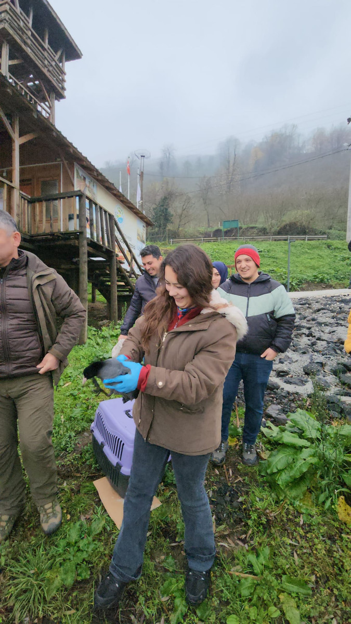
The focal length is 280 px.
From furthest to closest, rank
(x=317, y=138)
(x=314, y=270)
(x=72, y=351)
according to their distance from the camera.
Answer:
(x=317, y=138), (x=314, y=270), (x=72, y=351)

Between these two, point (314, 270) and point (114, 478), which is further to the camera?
point (314, 270)

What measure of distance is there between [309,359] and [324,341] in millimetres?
1133

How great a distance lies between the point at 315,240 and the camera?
28281mm

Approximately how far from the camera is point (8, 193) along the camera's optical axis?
21.4ft

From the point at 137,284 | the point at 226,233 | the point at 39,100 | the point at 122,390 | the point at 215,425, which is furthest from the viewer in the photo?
the point at 226,233

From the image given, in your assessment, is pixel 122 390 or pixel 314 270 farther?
pixel 314 270

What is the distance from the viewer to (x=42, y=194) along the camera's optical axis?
34.4ft

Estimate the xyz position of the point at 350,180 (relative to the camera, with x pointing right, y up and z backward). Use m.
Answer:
(9.12, 6.86, -14.52)

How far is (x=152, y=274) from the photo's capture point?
364 cm

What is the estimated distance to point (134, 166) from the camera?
73.6 meters

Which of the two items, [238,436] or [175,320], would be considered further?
[238,436]

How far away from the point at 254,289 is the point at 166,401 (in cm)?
152

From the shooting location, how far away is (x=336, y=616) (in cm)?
154

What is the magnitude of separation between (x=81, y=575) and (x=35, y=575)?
0.29 m

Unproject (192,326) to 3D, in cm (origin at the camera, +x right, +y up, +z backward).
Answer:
(9, -7, -138)

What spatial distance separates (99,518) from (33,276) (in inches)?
73.1

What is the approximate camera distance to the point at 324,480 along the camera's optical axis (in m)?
2.21

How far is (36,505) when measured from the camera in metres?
2.15

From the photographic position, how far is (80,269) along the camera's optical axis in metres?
7.06

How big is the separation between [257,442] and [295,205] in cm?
3980

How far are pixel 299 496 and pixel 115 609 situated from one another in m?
1.49

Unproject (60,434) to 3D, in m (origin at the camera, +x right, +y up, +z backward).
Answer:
(-1.31, -1.40, -3.18)
